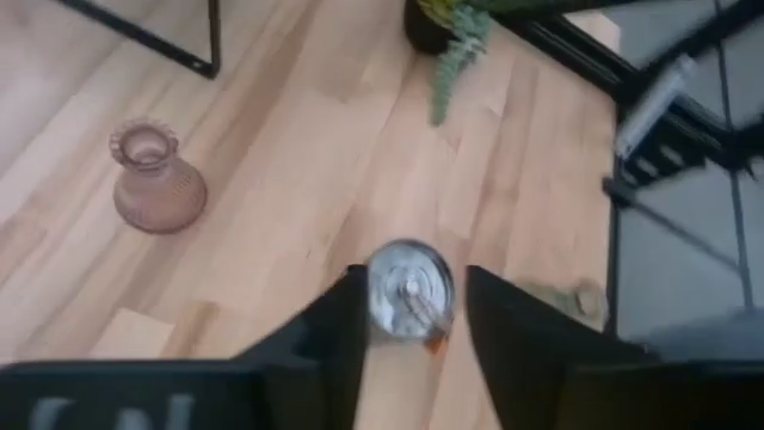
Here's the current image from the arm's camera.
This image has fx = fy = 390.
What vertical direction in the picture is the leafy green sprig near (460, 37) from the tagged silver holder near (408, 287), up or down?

Up.

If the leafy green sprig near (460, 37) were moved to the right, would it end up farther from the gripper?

Yes.

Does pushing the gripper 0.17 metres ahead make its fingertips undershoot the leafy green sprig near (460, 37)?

Yes.

